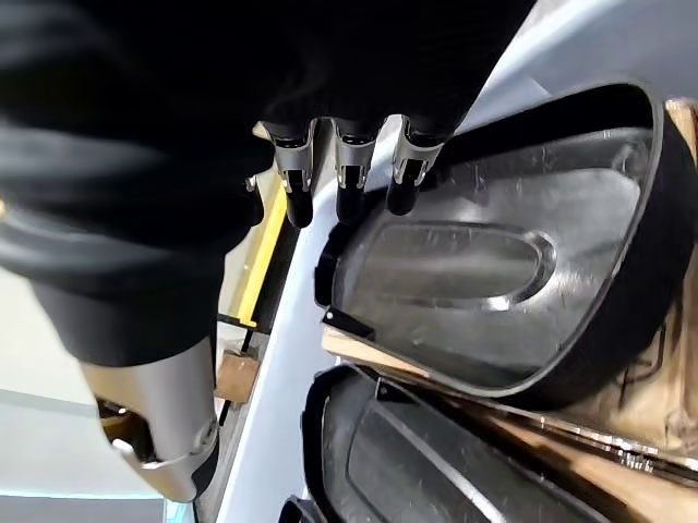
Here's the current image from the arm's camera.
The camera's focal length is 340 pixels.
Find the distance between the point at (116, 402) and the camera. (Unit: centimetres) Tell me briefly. Roughly 7.2 centimeters.
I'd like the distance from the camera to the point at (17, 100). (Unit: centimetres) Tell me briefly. 4.2 centimeters from the camera.
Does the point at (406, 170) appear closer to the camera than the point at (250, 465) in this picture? Yes
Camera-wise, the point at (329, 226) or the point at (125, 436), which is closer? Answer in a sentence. It looks like the point at (125, 436) is nearer.
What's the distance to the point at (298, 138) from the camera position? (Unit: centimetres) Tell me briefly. Somewhere near 12.8 centimeters.
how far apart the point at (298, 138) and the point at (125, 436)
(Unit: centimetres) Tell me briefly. approx 10.6 centimeters
